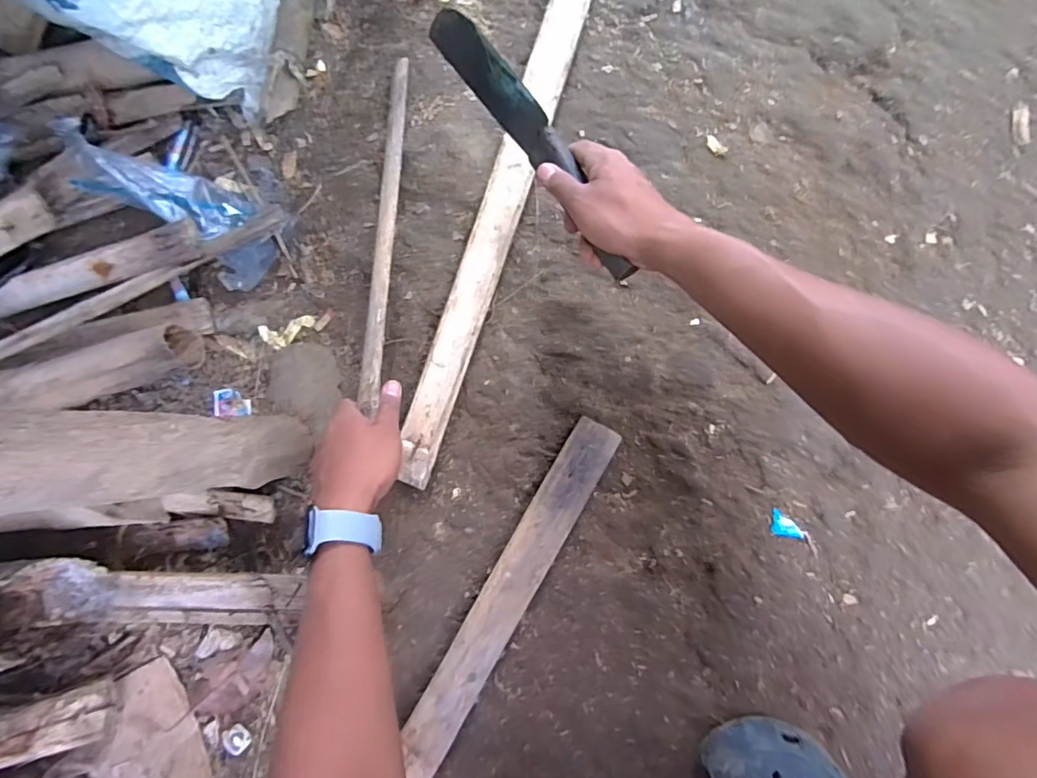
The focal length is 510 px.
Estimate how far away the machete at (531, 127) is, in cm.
47.3
